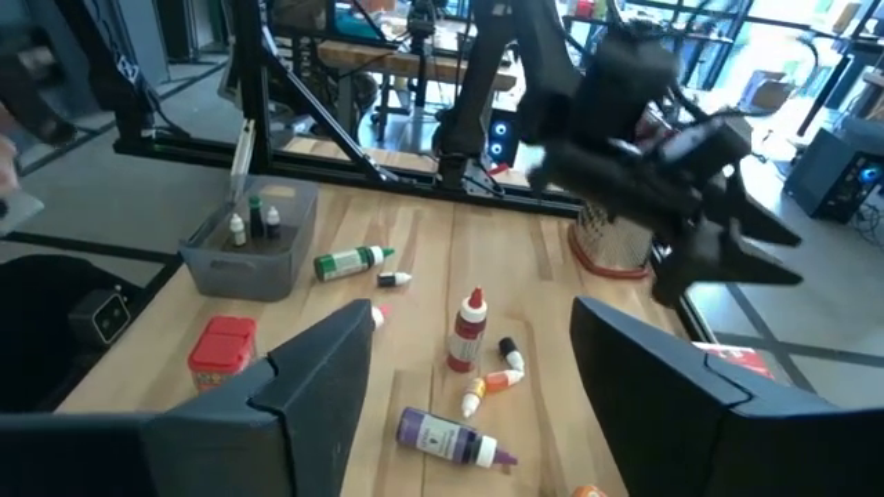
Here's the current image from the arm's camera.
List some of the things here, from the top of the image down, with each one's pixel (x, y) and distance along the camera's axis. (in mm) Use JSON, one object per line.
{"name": "black computer case", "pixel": [836, 173], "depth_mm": 2727}
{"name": "small white bottle", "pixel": [236, 227], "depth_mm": 642}
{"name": "green paint bottle", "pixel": [328, 267], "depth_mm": 617}
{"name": "gray plastic bin", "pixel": [264, 269], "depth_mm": 541}
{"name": "red glue bottle", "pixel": [464, 344], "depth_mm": 507}
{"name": "red plastic container", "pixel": [225, 347], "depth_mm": 422}
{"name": "orange paint tube", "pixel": [499, 381], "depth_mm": 511}
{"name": "purple paint bottle", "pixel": [456, 442], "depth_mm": 428}

